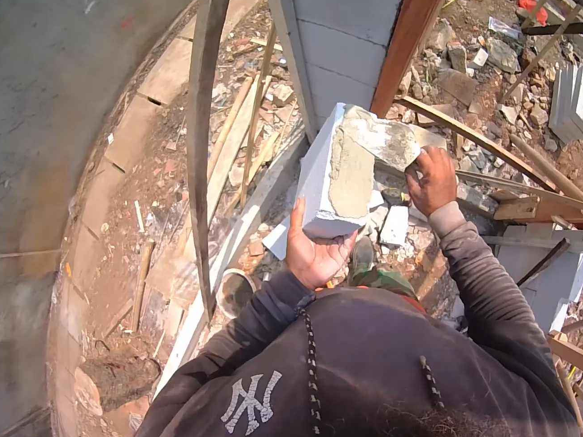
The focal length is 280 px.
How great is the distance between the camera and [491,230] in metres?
1.221

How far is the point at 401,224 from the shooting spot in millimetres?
1361

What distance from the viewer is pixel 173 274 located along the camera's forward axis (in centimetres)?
150.4

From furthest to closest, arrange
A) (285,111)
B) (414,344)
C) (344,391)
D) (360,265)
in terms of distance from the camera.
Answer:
1. (285,111)
2. (360,265)
3. (414,344)
4. (344,391)

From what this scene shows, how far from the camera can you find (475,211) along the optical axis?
1234mm

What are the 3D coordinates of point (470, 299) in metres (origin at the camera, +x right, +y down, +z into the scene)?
(0.300, 0.136, 0.383)

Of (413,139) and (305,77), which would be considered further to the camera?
(305,77)

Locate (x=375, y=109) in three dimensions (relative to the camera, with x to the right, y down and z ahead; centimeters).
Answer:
(24.2, -32.9, 75.3)

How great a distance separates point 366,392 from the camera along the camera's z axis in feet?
0.610

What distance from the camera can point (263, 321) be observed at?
0.408 metres

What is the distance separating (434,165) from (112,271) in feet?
7.303

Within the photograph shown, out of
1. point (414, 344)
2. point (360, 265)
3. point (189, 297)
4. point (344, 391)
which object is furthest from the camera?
point (189, 297)

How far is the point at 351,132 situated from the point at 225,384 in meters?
0.382

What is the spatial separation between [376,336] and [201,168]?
1.557 ft

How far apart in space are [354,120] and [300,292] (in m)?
0.288

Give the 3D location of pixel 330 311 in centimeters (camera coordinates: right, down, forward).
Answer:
(5.1, 12.5, 35.8)

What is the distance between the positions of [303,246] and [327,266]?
5.1 centimetres

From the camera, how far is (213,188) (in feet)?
5.403

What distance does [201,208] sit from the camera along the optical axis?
669 mm

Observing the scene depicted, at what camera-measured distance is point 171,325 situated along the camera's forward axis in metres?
1.636

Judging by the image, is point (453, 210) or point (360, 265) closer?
point (453, 210)

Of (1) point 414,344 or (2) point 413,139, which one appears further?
(2) point 413,139

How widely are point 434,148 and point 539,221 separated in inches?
33.26
